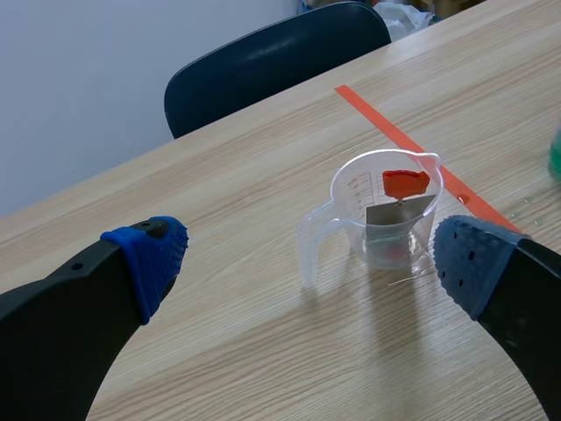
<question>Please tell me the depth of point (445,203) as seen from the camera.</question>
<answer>14.5 in.</answer>
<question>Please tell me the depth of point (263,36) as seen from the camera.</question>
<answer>24.8 in.</answer>
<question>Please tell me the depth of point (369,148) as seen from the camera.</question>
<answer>18.0 in.</answer>
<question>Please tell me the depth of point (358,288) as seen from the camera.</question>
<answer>13.1 in.</answer>
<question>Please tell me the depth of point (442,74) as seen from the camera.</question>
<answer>20.6 in.</answer>
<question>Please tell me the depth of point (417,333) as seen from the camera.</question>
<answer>11.5 in.</answer>
